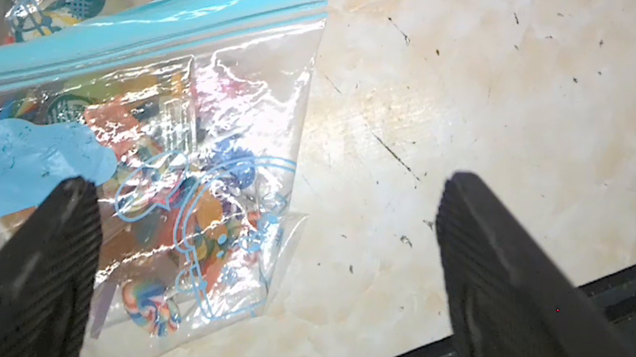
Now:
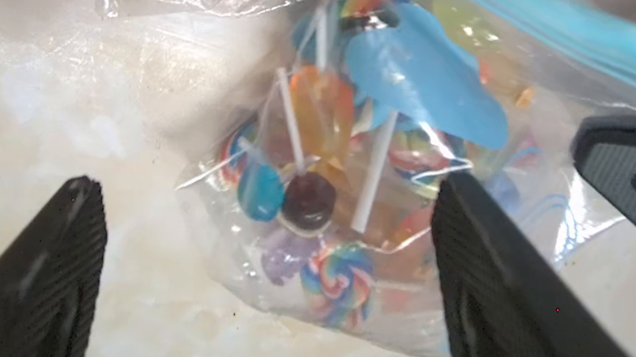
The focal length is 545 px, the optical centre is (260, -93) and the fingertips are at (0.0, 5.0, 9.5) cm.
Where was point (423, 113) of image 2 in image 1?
[88, 164]
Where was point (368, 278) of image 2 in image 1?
[162, 297]
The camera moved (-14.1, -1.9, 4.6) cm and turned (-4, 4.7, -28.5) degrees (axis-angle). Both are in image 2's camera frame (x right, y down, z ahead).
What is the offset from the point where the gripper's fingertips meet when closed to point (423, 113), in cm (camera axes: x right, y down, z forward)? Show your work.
Same point in image 1: (88, 164)
Lens distortion: small
Corrected for the turn = (88, 164) rotated by (4, -4.7, 28.5) degrees = (-52, 5)
Parallax in x = -52 - 423 = -475 px
Pixels from centre = -52 - 260 = -312 px
Depth = (focal length * move right - pixels from centre * move ahead) / parallax = (545 * (-14.1) - (-312) * 4.6) / (-475) = (-7684.5 - (-1435.2)) / (-475) = -6249.3 / (-475) = 13.2 cm
Right of the camera ~ 3.9 cm
Down from the camera ~ 4.6 cm
From the fingertips = (right, down, depth) - fingertips = (3.9, 4.6, 13.2) - (0.0, 5.0, 9.5) = (3.9, -0.4, 3.7) cm
Is that point where the fingertips would close? no
